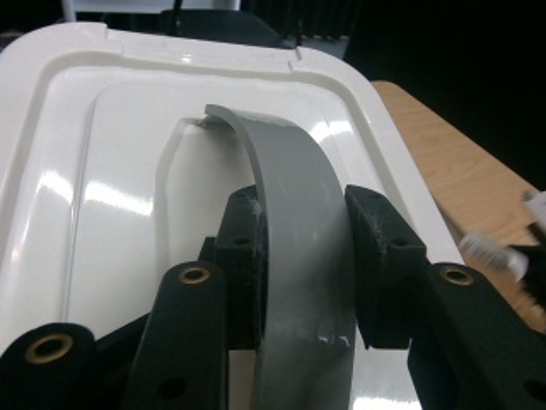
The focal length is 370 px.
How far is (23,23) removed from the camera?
5.469 feet

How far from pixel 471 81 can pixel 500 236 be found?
84.6 cm

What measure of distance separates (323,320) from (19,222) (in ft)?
0.393

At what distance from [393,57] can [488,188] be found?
972mm

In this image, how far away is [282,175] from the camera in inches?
3.85

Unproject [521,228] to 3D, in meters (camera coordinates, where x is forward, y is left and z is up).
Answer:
(0.456, -0.306, -0.028)

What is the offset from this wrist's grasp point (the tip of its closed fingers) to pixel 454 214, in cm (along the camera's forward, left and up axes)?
(33.6, -21.2, -0.4)

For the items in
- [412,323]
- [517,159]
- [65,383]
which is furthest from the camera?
[517,159]

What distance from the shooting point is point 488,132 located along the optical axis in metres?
1.085

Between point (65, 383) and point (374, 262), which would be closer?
point (65, 383)

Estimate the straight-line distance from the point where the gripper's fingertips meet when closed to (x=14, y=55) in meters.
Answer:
0.176

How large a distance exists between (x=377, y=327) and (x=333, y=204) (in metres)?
0.032

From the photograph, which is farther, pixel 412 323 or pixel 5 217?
pixel 5 217

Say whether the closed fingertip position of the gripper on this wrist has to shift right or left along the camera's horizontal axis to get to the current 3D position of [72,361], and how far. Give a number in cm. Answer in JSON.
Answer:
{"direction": "left", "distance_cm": 3.8}

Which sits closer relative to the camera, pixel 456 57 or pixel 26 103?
pixel 26 103

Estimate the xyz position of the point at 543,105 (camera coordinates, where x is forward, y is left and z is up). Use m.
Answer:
(0.959, -0.702, 0.259)

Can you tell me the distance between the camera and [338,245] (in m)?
0.091

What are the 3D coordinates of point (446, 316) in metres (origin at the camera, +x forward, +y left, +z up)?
(0.063, -0.030, -0.019)

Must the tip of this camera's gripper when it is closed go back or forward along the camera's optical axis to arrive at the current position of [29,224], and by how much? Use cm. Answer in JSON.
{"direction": "forward", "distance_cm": 2.5}

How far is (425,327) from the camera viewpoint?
0.226 ft

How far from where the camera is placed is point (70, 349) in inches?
2.22

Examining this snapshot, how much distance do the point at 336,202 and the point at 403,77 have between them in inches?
53.41

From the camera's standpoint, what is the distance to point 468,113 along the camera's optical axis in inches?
44.37

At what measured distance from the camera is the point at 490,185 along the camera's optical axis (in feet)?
1.680

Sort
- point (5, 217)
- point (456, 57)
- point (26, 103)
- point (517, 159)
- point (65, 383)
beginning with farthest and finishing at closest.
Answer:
point (456, 57) > point (517, 159) > point (26, 103) > point (5, 217) > point (65, 383)

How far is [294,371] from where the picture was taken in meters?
0.081
